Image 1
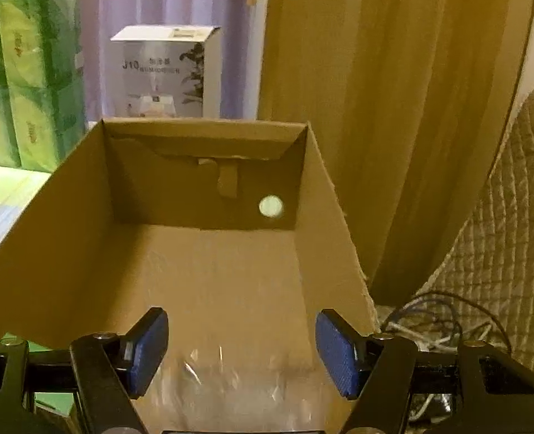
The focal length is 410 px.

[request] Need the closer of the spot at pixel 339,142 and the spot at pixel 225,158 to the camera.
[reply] the spot at pixel 225,158
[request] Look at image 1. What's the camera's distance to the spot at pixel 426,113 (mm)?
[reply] 722mm
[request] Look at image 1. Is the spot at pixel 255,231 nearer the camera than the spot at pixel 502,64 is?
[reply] yes
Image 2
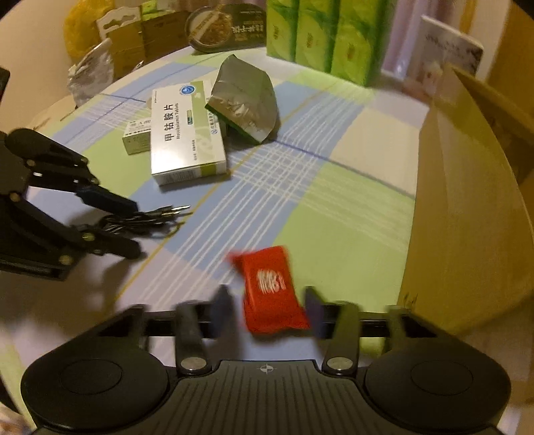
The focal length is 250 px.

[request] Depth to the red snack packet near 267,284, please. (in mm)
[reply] 141mm
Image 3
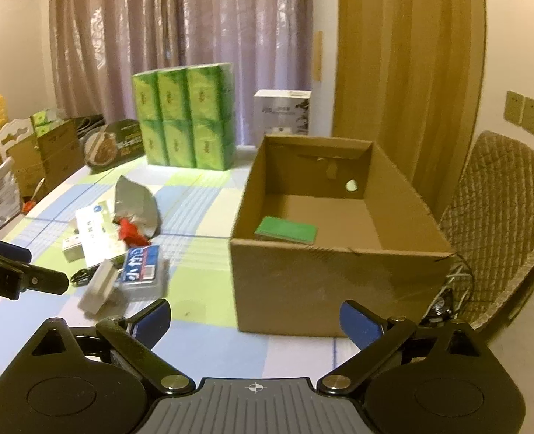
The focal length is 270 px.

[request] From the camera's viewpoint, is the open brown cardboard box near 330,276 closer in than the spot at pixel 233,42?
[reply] yes
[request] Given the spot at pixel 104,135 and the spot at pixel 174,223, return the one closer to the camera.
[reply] the spot at pixel 174,223
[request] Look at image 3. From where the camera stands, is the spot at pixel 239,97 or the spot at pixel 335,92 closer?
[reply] the spot at pixel 335,92
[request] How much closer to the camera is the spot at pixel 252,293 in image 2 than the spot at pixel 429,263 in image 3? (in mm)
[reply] 83mm
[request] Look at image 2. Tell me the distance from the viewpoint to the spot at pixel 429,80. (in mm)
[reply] 338mm
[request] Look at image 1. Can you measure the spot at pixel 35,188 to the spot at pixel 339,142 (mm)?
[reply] 516mm
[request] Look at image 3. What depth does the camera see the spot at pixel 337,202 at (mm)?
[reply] 546mm
